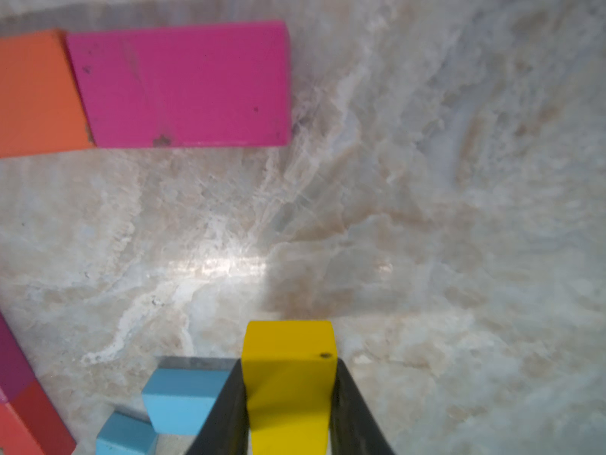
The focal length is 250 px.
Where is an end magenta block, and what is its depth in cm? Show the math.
Position in the image: (186, 86)
Edge pixels: (80, 93), (290, 82)
Apparent size = sqrt((290 - 80)^2 + (93 - 82)^2) = 210 px
Actual size: about 6.4 cm
Distance = focal length * actual size / apparent size = 250 * 6.4 / 210 = 7.6 cm
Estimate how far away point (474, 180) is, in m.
0.090
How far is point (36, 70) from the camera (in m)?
0.076
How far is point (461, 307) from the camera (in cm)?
10.8
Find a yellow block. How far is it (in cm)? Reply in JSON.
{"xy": [290, 349], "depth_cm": 7.9}
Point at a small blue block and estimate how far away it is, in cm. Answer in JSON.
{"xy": [179, 392], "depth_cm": 12.3}
